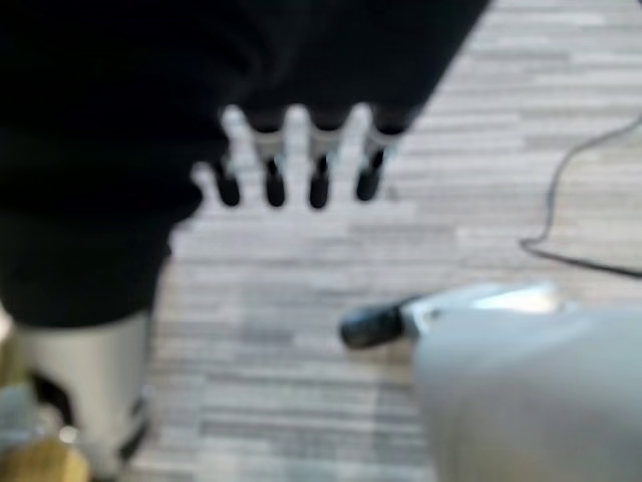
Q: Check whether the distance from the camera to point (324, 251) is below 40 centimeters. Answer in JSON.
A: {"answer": false}
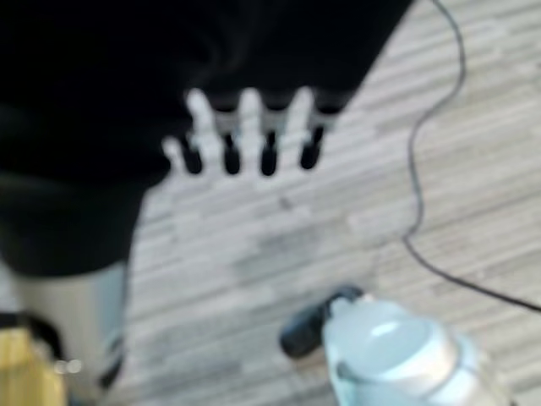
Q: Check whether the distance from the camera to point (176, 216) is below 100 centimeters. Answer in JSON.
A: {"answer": true}
